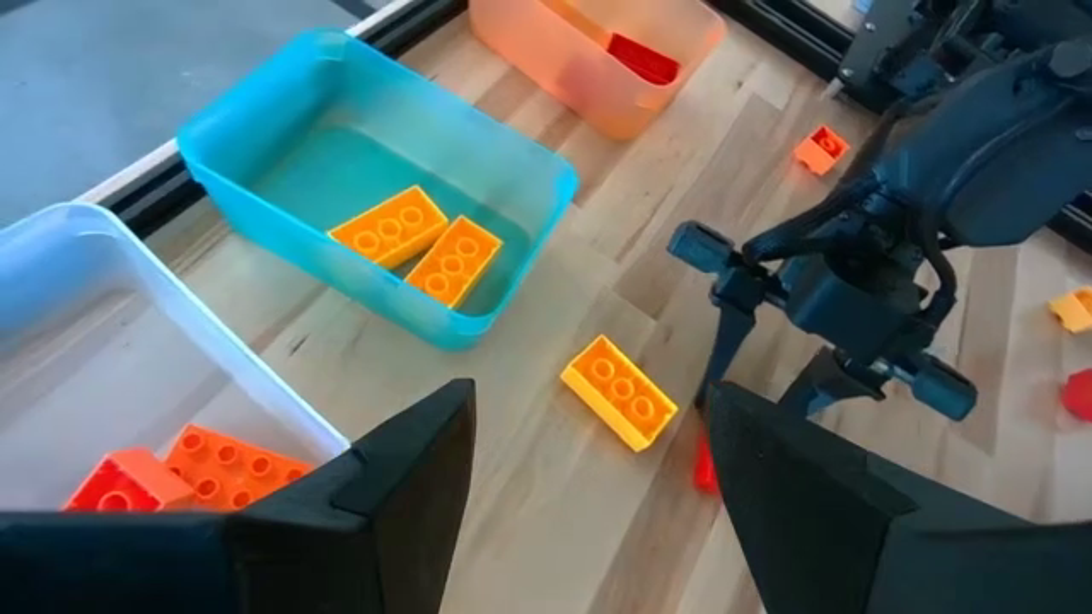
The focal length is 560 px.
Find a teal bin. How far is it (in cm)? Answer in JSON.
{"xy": [335, 128], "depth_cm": 37.7}
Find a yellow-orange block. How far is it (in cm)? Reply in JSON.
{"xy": [604, 377], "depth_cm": 33.2}
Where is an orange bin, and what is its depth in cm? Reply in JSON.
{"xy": [551, 34], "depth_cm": 40.6}
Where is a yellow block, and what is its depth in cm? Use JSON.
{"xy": [446, 275], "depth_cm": 32.9}
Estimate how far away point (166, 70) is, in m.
1.363
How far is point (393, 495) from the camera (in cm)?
6.3
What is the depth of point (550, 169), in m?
0.341
